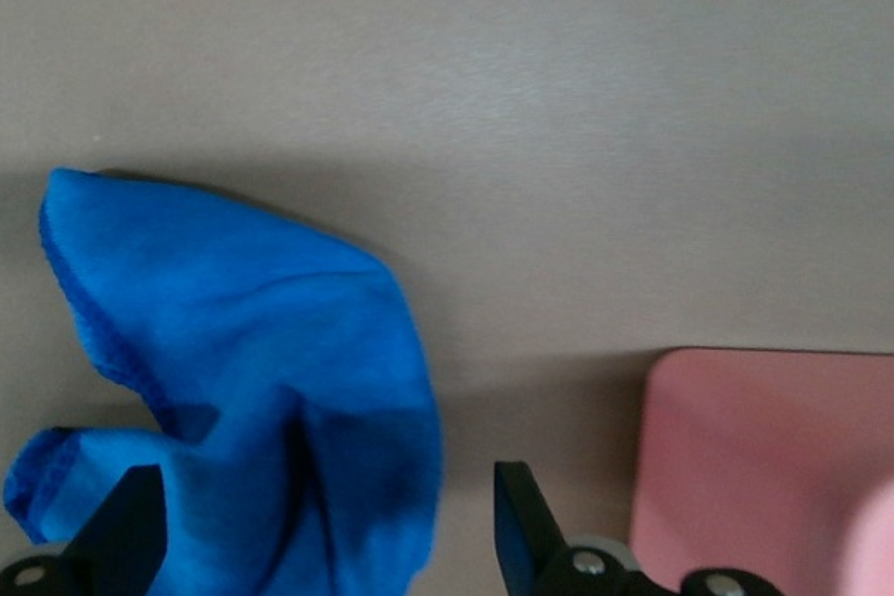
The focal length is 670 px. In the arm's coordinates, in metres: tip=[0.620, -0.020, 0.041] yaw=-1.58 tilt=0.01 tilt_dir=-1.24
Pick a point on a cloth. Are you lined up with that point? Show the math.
Cloth: at (250, 397)
Where the gripper would land: (330, 465)
Error right in the picture ~ -0.020 m
Error up in the picture ~ 0.018 m
Picture right, in the arm's axes = (cos(yaw), sin(yaw)) = (cos(-1.58), sin(-1.58)) = (-0.009, -1.000)
Picture up, in the arm's axes = (-sin(yaw), cos(yaw)) = (1.000, -0.009)
Move = error right * picture right + error up * picture up = -0.020 * (-0.009, -1.000) + 0.018 * (1.000, -0.009) = (0.018, 0.020) m
Target = tip + move = (0.620, -0.020) + (0.018, 0.020) = (0.638, 0.000) m
Distance to move = sqrt(0.018**2 + 0.020**2) = 0.027 m
Lined up (within 0.02 m)? 0.027 >= 0.02, so no
